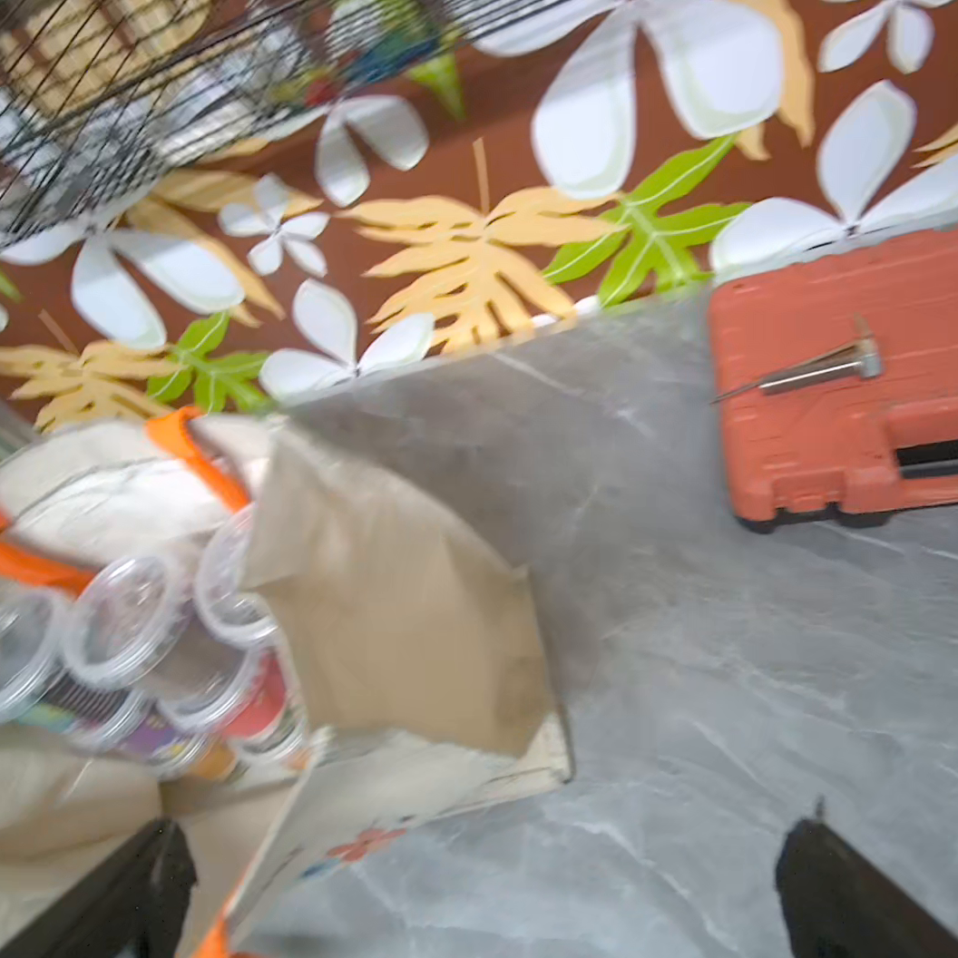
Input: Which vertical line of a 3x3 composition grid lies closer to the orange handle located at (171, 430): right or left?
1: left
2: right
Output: 1
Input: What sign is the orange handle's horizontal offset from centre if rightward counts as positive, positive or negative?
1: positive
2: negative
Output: 2
